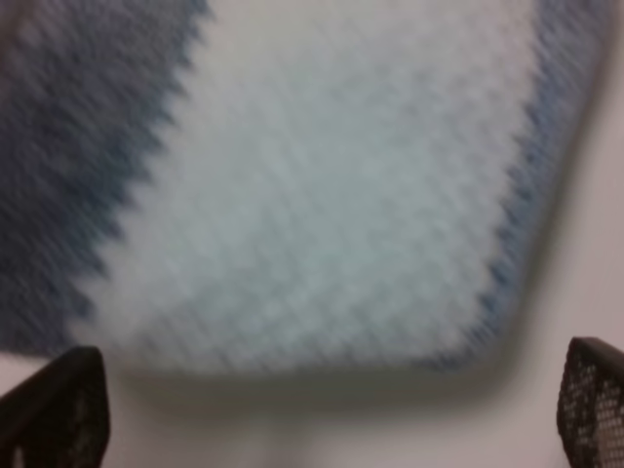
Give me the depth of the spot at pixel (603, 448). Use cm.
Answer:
11.2 cm
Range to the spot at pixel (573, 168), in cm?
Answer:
19.7 cm
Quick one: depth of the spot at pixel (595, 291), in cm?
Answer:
19.0 cm
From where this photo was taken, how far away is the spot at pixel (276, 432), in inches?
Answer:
7.6 in
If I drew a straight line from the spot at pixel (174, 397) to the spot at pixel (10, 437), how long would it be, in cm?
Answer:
11.0 cm
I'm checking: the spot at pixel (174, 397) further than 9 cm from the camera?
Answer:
Yes
